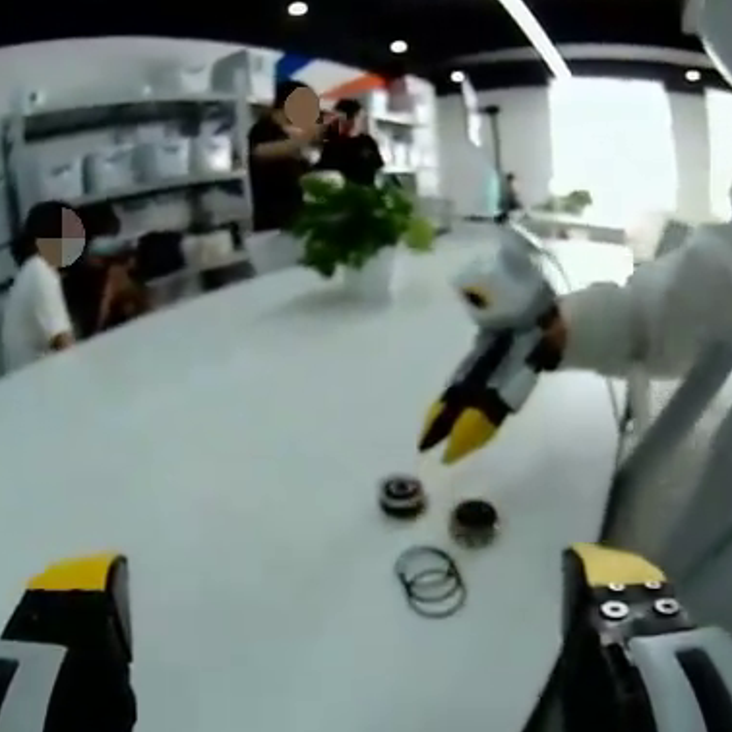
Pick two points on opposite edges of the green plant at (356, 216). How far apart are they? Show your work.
True size ≈ 28.3 cm
Endpoints: (293, 233), (411, 202)
Apparent size = √((411 − 293)² + (233 − 202)²) = 122 px
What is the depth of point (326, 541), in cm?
32.0
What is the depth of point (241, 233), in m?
2.89
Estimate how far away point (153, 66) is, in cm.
212.5
